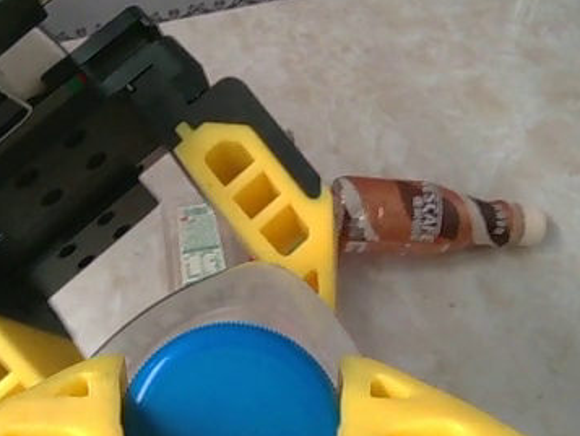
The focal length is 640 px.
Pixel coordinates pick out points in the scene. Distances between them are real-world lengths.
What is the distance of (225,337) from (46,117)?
10.7cm

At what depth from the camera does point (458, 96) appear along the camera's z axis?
2.094 feet

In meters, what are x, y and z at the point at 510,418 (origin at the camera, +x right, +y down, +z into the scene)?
(0.146, 0.133, 0.454)

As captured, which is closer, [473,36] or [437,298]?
[437,298]

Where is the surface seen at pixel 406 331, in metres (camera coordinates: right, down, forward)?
(0.085, 0.082, 0.489)

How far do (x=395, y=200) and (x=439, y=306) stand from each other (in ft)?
0.287

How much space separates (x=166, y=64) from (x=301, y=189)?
48 mm

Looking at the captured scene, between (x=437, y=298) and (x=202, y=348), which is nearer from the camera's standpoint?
(x=202, y=348)

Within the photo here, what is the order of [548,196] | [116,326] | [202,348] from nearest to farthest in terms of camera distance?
[202,348] < [116,326] < [548,196]

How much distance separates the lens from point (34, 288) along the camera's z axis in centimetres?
20.2

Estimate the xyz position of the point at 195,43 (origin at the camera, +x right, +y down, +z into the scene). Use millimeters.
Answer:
(-105, -194, 690)

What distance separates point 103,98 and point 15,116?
0.110ft

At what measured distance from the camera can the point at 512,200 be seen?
0.563 metres

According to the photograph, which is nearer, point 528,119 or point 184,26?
point 528,119

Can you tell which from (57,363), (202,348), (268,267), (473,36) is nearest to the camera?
(202,348)

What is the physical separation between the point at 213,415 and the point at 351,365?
0.068ft

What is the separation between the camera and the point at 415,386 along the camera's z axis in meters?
0.084

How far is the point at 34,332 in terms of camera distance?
6.90 inches

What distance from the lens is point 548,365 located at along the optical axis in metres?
0.476

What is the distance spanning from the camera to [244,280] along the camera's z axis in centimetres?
12.3

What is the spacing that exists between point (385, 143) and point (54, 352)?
0.464 metres

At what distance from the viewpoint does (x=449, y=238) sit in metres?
0.496

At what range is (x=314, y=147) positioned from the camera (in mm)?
597
